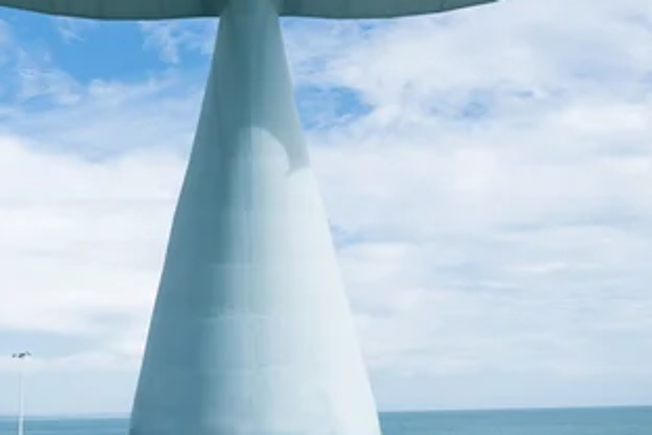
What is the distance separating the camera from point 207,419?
34.8 feet

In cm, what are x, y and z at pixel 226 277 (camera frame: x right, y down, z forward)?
(-133, 79, 1109)

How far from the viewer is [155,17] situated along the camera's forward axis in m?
13.0

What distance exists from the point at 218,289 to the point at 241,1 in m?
4.23

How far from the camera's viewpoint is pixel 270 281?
36.5 feet

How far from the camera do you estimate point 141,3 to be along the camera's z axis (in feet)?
41.7

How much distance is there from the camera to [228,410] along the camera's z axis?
10.6 meters

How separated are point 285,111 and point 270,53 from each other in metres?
0.90

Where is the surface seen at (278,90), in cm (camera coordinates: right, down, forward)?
(-69, -183, 1196)

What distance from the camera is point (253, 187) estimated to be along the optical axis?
11452 millimetres

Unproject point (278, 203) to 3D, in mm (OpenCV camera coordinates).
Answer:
(-660, -194, 11508)

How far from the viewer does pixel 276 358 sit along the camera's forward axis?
10.8 m

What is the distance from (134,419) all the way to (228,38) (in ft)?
18.0

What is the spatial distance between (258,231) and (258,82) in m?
2.17

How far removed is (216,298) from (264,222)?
121cm

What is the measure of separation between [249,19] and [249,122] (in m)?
1.57

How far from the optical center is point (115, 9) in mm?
12796

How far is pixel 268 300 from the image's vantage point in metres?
11.0
